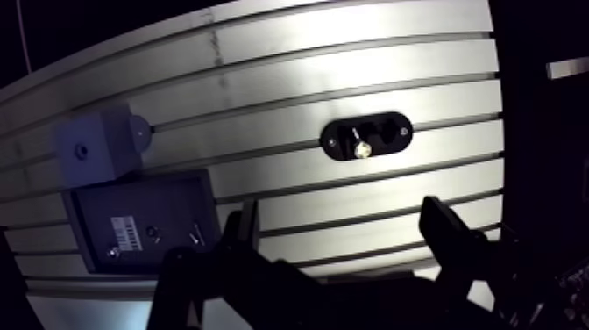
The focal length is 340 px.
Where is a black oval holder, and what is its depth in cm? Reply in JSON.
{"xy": [386, 151], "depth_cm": 36.0}
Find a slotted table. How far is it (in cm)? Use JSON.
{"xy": [351, 71], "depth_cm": 34.9}
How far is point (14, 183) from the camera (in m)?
0.41
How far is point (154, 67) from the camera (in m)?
0.36
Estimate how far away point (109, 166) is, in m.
0.32
